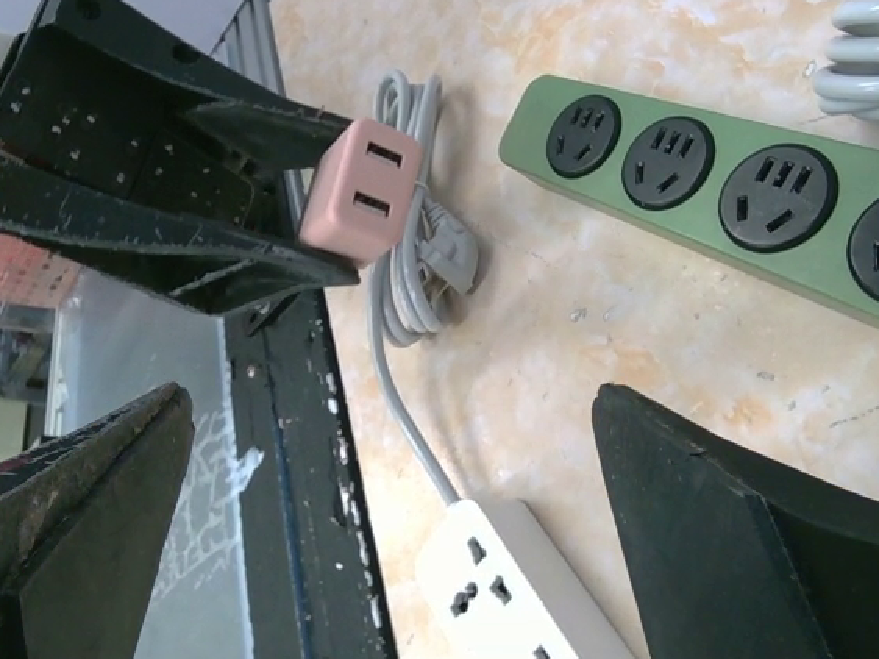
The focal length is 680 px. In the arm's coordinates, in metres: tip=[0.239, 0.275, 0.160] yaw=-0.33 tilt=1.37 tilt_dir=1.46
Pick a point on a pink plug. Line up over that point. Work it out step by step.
Pink plug: at (358, 208)
Going straight down, the gripper lands at: (699, 473)
Offset right in the image ≈ -0.037 m
Offset up in the image ≈ 0.070 m
Image right, in the arm's axes = (cos(yaw), sin(yaw)) = (cos(-0.33), sin(-0.33)) = (0.946, -0.324)
Image up, in the arm's axes = (-sin(yaw), cos(yaw)) = (0.324, 0.946)
Move = offset right * image right + offset up * image up = -0.037 * (0.946, -0.324) + 0.070 * (0.324, 0.946) = (-0.012, 0.078) m
New position = tip + move = (0.239, 0.275) + (-0.012, 0.078) = (0.227, 0.353) m
Distance to move = sqrt((-0.012)^2 + 0.078^2) = 0.079 m
Lined up to begin with (within 0.02 m)? 0.079 >= 0.02, so no
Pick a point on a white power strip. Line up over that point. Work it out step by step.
White power strip: at (519, 614)
Going straight down, the gripper lands at: (699, 473)
Offset right in the image ≈ -0.064 m
Offset up in the image ≈ -0.047 m
Image right, in the arm's axes = (cos(yaw), sin(yaw)) = (cos(-0.33), sin(-0.33)) = (0.946, -0.324)
Image up, in the arm's axes = (-sin(yaw), cos(yaw)) = (0.324, 0.946)
Move = offset right * image right + offset up * image up = -0.064 * (0.946, -0.324) + (-0.047) * (0.324, 0.946) = (-0.076, -0.024) m
New position = tip + move = (0.239, 0.275) + (-0.076, -0.024) = (0.163, 0.251) m
Distance to move = sqrt((-0.076)^2 + (-0.024)^2) = 0.080 m
Lined up to begin with (within 0.02 m)? 0.080 >= 0.02, so no
